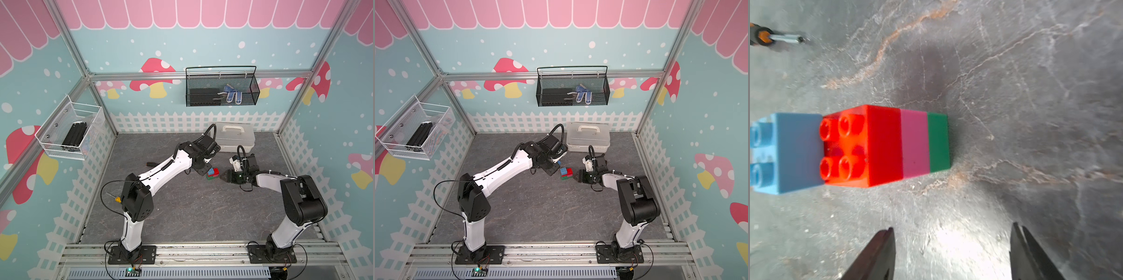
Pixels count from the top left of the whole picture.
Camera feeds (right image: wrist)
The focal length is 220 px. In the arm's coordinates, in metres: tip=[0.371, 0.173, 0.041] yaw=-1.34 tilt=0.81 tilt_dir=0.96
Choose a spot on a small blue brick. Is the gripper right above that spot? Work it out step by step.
Small blue brick: pixel (788, 153)
Where the gripper would land: (982, 228)
Offset right in the image ≈ -0.055 m
Offset up in the image ≈ 0.037 m
Image right, in the arm's axes = (cos(yaw), sin(yaw)) = (cos(-1.34), sin(-1.34)) = (0.229, -0.973)
Image up, in the arm's axes = (-sin(yaw), cos(yaw)) = (0.973, 0.229)
Move = offset right * image right + offset up * image up = -0.055 * (0.229, -0.973) + 0.037 * (0.973, 0.229) = (0.023, 0.062) m
Target = tip + move = (0.371, 0.173) + (0.023, 0.062) = (0.394, 0.235) m
Length of the move = sqrt(0.023^2 + 0.062^2) = 0.066 m
Lined up (within 0.02 m)? 0.066 >= 0.02, so no
